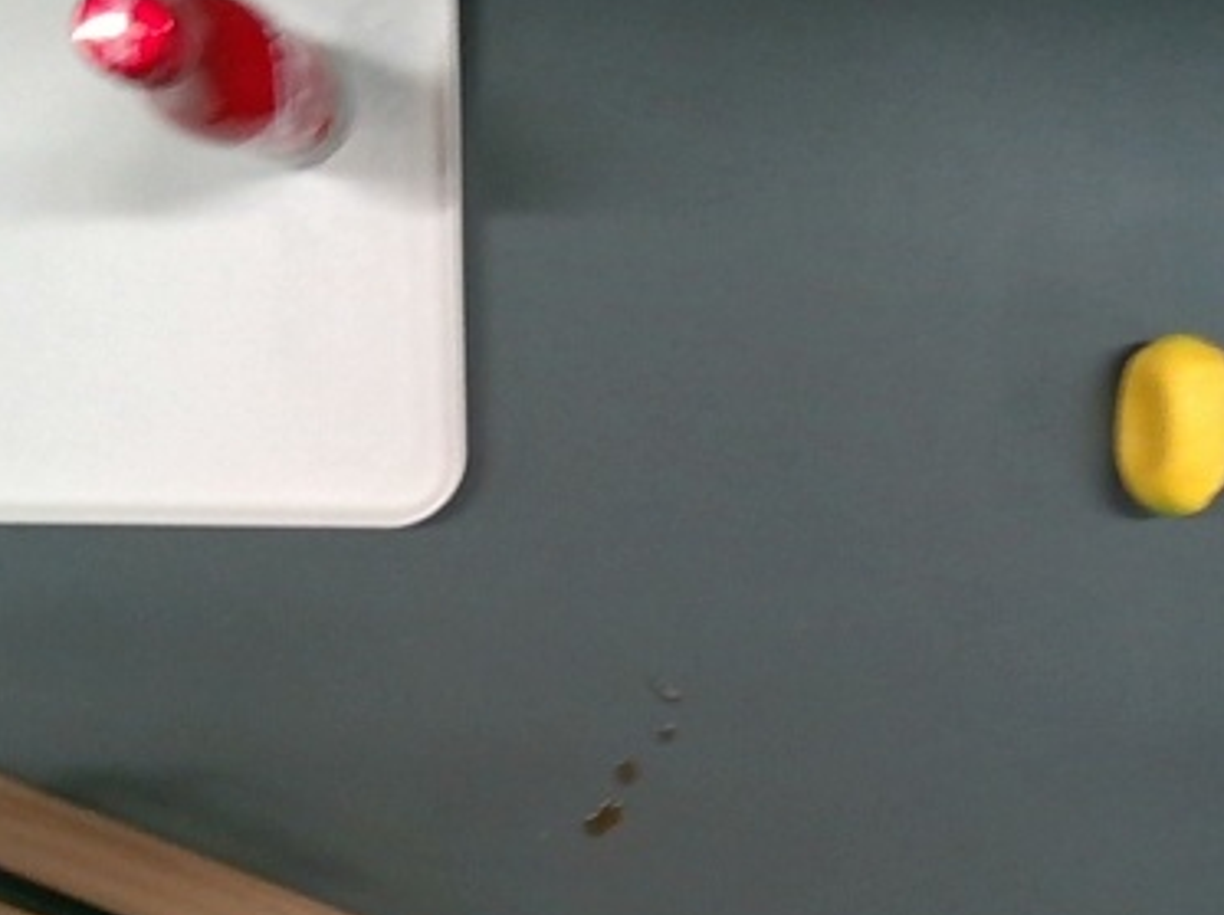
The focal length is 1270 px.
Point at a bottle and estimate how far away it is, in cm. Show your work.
Pixel: (237, 80)
Opposite edges: (175, 123), (249, 7)
Size in the image = √((249 − 175)² + (123 − 7)²) = 138 px
True size ≈ 4.5 cm
Depth = focal length × true size / size in the image = 1270 × 4.5 / 138 = 41.4 cm
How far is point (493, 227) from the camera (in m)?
0.553
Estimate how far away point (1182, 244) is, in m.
0.578
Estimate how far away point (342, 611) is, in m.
0.593
